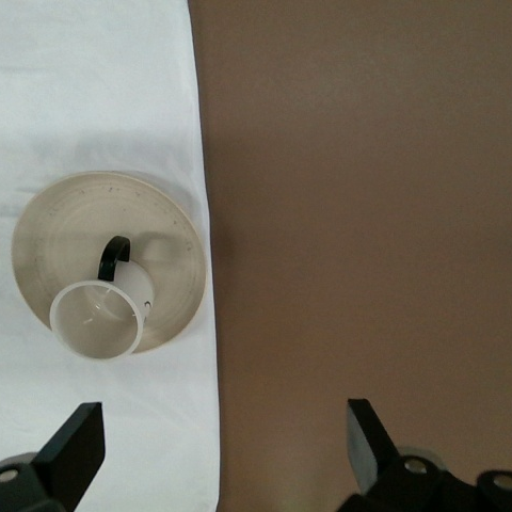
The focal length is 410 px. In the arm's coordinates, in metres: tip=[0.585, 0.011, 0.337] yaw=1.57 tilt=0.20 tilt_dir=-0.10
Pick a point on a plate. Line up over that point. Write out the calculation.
Plate: pixel (66, 224)
Where the gripper would land: (246, 218)
Offset right in the image ≈ -0.212 m
Offset up in the image ≈ -0.003 m
Image right, in the arm's axes = (cos(yaw), sin(yaw)) = (cos(1.57), sin(1.57)) = (0.001, 1.000)
Image up, in the arm's axes = (-sin(yaw), cos(yaw)) = (-1.000, 0.001)
Move = offset right · image right + offset up · image up = -0.212 · (0.001, 1.000) + (-0.003) · (-1.000, 0.001) = (0.003, -0.212) m
Target = tip + move = (0.585, 0.011) + (0.003, -0.212) = (0.588, -0.201) m
Distance to move = √(0.003² + (-0.212)²) = 0.212 m
Lined up before the move (within 0.02 m)? 0.212 ≥ 0.02, so no
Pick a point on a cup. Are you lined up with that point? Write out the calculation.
Cup: pixel (97, 315)
Where the gripper would land: (246, 218)
Offset right in the image ≈ -0.187 m
Offset up in the image ≈ -0.117 m
Image right, in the arm's axes = (cos(yaw), sin(yaw)) = (cos(1.57), sin(1.57)) = (0.001, 1.000)
Image up, in the arm's axes = (-sin(yaw), cos(yaw)) = (-1.000, 0.001)
Move = offset right · image right + offset up · image up = -0.187 · (0.001, 1.000) + (-0.117) · (-1.000, 0.001) = (0.117, -0.187) m
Target = tip + move = (0.585, 0.011) + (0.117, -0.187) = (0.702, -0.176) m
Distance to move = √(0.117² + (-0.187)²) = 0.221 m
Lined up (within 0.02 m)? 0.221 ≥ 0.02, so no
